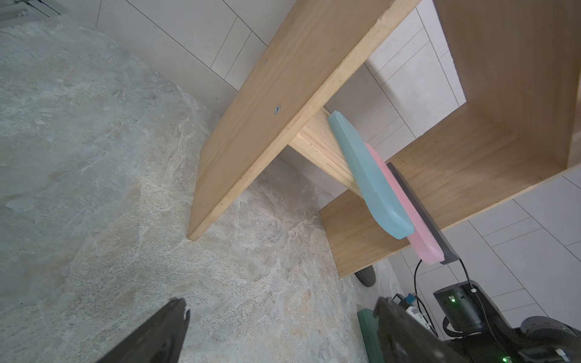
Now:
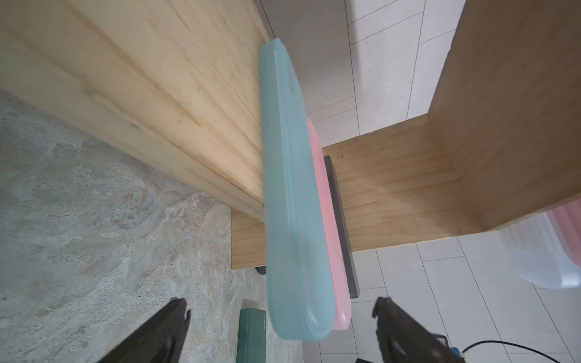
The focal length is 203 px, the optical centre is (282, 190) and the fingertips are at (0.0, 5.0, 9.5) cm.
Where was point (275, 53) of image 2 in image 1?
[336, 117]
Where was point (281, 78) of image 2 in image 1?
[344, 125]
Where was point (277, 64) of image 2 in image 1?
[339, 121]
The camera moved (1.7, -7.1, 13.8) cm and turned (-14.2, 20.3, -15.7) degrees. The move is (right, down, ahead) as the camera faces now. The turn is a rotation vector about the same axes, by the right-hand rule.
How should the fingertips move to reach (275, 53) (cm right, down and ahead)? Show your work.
In image 1: (336, 117)
Lens distortion: small, but non-square pixels can throw off triangulation
Estimated depth ≈ 16.4 cm
Right of the camera ≈ -0.5 cm
Down from the camera ≈ -10.4 cm
Offset = (right, down, depth) - fingertips = (-0.5, -10.4, 16.4) - (0.0, 5.0, 9.5) = (-0.5, -15.4, 6.9) cm
Would the fingertips close on that exact spot? no
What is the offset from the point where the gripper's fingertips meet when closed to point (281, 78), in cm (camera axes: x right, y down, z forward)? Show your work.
In image 1: (344, 125)
Lens distortion: small, but non-square pixels can throw off triangulation
Estimated depth ≈ 15.3 cm
Right of the camera ≈ -0.1 cm
Down from the camera ≈ -7.9 cm
Offset = (right, down, depth) - fingertips = (-0.1, -7.9, 15.3) - (0.0, 5.0, 9.5) = (-0.1, -12.9, 5.8) cm
Would the fingertips close on that exact spot? no
